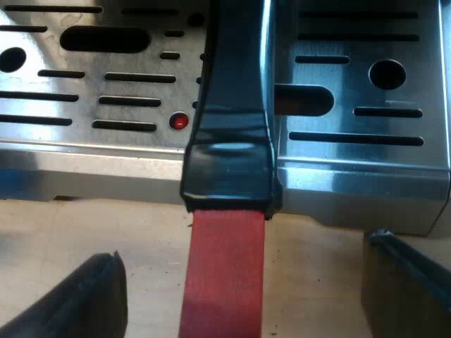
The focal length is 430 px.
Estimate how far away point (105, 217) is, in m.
0.283
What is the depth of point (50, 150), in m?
0.241
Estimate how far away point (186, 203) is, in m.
0.114
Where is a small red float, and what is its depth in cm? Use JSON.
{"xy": [179, 121], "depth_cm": 24.0}
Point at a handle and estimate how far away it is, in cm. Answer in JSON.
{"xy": [229, 141], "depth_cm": 11.7}
